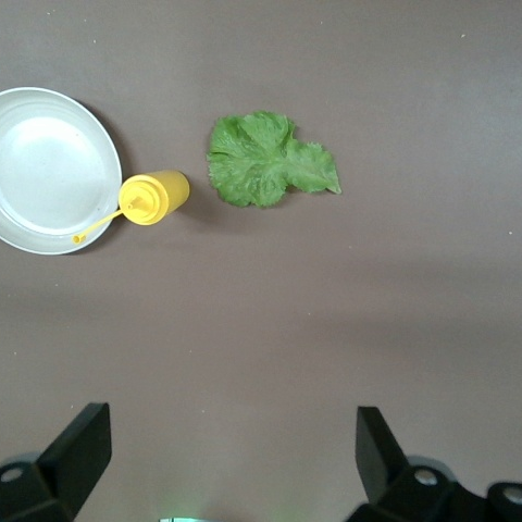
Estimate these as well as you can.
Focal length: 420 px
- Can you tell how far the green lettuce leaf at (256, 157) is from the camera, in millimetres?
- 510 mm.
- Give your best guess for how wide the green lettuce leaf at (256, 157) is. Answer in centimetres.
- 14.2 cm.
